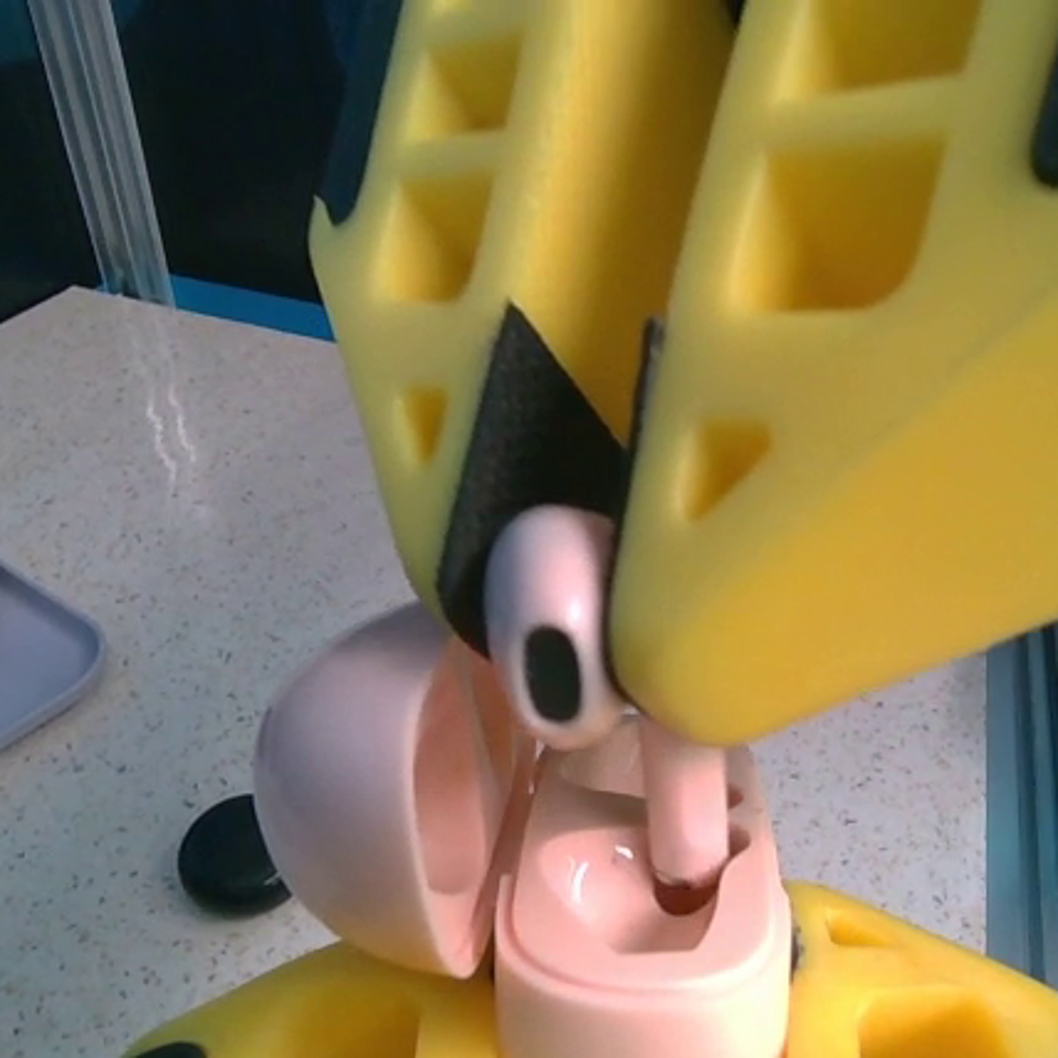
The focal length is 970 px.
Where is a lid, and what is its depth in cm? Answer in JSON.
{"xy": [391, 752], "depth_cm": 5.7}
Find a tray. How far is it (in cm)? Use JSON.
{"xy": [23, 656], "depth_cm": 43.9}
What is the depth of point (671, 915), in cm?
6.8
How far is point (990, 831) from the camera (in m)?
0.420
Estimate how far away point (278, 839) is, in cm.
6.2
